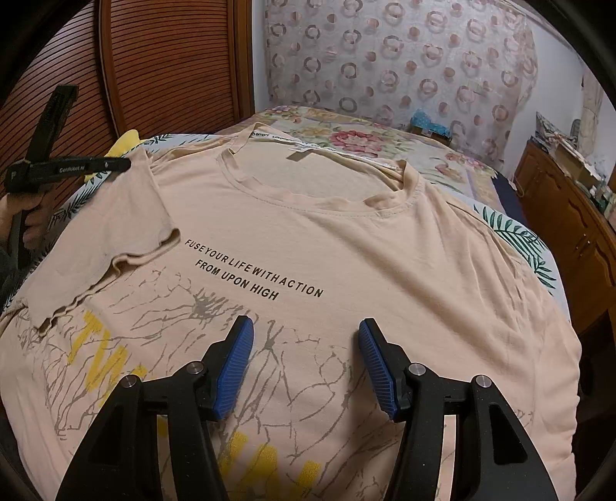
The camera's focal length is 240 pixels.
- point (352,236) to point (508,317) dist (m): 0.138
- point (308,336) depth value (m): 0.126
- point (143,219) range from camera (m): 0.187
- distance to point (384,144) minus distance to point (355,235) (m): 0.773
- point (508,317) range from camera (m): 0.126
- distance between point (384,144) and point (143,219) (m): 1.035
